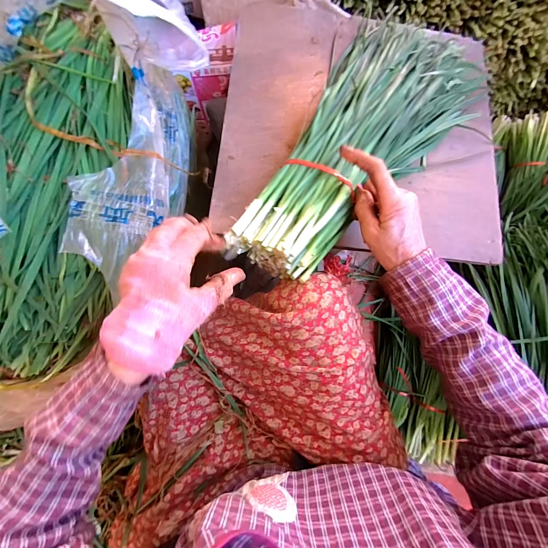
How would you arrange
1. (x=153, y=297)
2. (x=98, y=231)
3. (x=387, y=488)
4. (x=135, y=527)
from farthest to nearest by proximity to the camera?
(x=135, y=527)
(x=98, y=231)
(x=387, y=488)
(x=153, y=297)

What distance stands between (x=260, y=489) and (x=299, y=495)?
0.040 meters

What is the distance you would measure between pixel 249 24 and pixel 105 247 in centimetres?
44.7

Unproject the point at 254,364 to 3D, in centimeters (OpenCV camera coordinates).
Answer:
(-2.5, 11.5, 34.8)

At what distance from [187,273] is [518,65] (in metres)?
0.981

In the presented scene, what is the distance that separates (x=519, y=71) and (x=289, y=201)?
848mm

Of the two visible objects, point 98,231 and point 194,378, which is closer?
point 98,231

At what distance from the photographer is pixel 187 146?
0.476m

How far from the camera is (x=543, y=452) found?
9.30 inches

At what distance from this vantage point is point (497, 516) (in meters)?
0.215

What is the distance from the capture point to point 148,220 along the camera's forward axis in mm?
324

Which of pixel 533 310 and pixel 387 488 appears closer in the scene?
pixel 387 488

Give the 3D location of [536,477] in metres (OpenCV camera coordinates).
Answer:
(0.204, 0.158, 0.213)

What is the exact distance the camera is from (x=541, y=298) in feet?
1.657

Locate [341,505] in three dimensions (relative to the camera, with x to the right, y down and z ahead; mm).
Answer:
(64, 219, 259)

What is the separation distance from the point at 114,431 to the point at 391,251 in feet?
1.017

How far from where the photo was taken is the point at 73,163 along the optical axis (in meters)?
0.350

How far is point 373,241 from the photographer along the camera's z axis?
0.300 metres

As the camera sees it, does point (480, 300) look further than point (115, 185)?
No

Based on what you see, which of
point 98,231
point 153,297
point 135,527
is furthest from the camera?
point 135,527

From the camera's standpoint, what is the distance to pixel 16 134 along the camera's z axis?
0.341 m

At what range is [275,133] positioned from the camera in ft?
1.402

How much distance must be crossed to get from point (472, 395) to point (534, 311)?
36.2 cm
